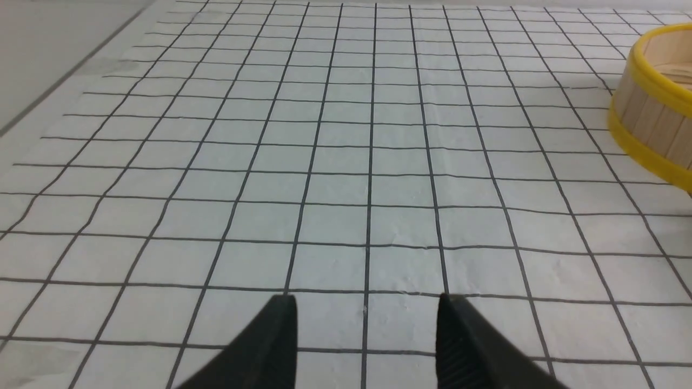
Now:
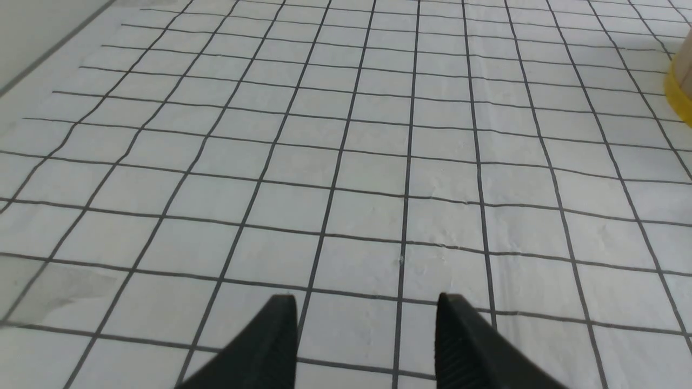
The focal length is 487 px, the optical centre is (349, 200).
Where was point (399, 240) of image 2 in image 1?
[362, 290]
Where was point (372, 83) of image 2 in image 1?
[332, 135]
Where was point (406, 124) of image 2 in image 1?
[366, 174]
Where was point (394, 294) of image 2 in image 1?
[359, 346]
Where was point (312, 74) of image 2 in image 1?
[273, 131]
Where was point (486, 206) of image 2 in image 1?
[445, 250]
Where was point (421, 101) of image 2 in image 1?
[379, 150]
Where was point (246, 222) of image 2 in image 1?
[209, 284]
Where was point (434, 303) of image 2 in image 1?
[398, 352]
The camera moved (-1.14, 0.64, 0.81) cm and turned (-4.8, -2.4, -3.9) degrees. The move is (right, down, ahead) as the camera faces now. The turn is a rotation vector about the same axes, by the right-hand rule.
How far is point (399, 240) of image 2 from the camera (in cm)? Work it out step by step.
In image 1: (362, 290)
Lens distortion: small
Without the rotation = (362, 290) rotated by (4.8, 2.4, 3.9) degrees = (377, 250)
Disparity in x = 377 − 399 = -22 px
Pixels from centre = 377 − 349 = 28 px
Depth = (focal length × move right − pixels from centre × move ahead) / disparity = (487 × (-1.14) − 28 × 0.81) / (-22) = (-555.18 − 22.68) / (-22) = -577.86 / (-22) = 26.3 cm
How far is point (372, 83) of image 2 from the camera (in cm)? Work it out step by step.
In image 1: (332, 135)
Lens distortion: small
Without the rotation = (332, 135) rotated by (4.8, 2.4, 3.9) degrees = (358, 93)
Disparity in x = 358 − 372 = -14 px
Pixels from centre = 358 − 349 = 9 px
Depth = (focal length × move right − pixels from centre × move ahead) / disparity = (487 × (-1.14) − 9 × 0.81) / (-14) = (-555.18 − 7.29) / (-14) = -562.47 / (-14) = 40.2 cm
